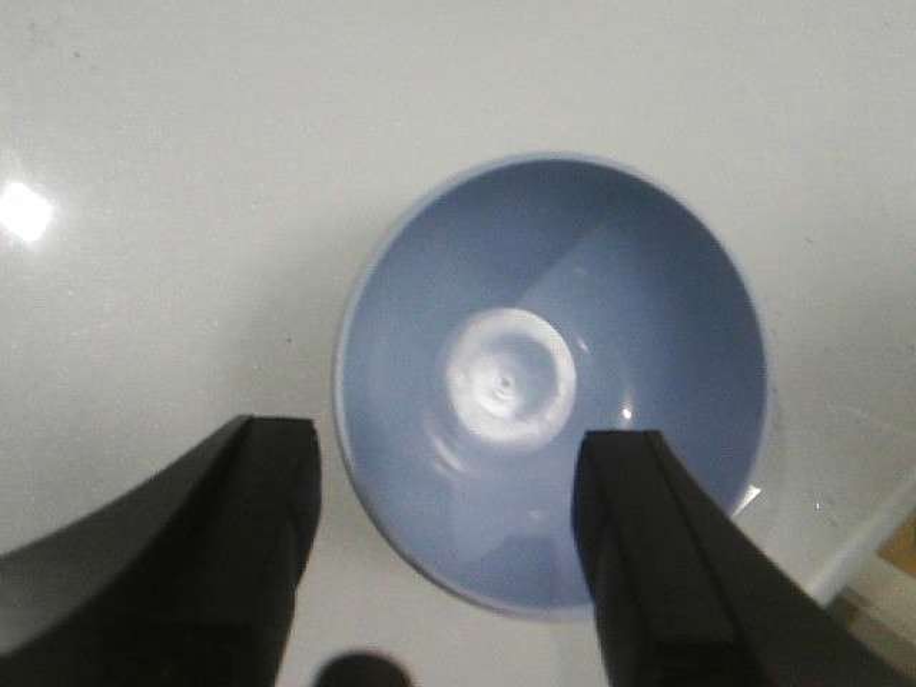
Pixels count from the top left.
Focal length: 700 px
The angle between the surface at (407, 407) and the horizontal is 48 deg.
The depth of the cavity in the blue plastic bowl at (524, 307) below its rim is 2.8 inches.
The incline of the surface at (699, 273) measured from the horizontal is 61 deg.
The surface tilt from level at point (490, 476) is 56 deg.
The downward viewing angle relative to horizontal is 82 deg.
